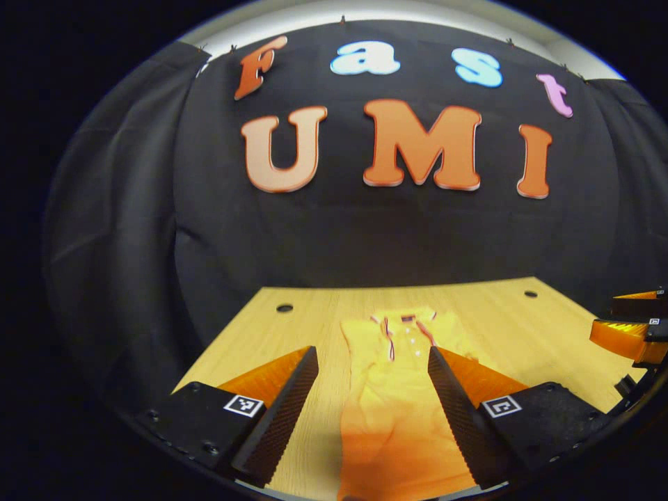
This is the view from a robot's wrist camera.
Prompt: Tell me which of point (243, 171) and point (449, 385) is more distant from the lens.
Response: point (243, 171)

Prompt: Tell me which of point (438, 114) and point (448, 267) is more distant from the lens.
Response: point (448, 267)

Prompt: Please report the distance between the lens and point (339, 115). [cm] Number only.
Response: 59.9

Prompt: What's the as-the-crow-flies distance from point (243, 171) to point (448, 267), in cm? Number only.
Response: 82.8

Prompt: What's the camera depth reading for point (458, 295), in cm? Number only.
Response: 57.1

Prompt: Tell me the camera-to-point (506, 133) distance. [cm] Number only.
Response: 48.9

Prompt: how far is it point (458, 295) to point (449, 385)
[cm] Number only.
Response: 58.1

